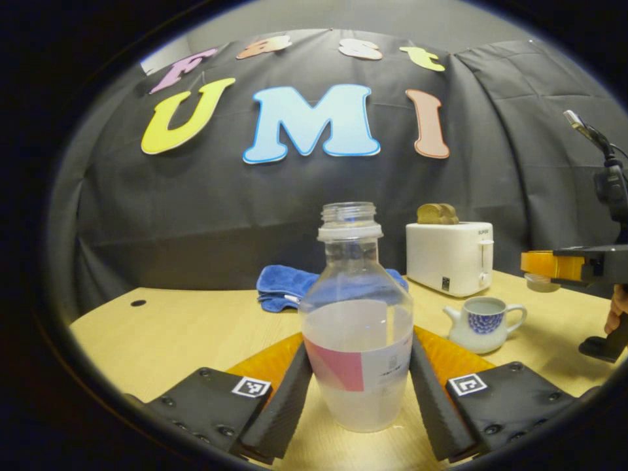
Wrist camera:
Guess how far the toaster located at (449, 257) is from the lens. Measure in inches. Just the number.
14.4
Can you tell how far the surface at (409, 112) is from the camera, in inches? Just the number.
20.0
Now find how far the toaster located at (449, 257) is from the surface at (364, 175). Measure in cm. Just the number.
31.9
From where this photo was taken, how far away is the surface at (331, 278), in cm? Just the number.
10.3
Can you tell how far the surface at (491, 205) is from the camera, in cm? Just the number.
50.9
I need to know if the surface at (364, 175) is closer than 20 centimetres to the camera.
No
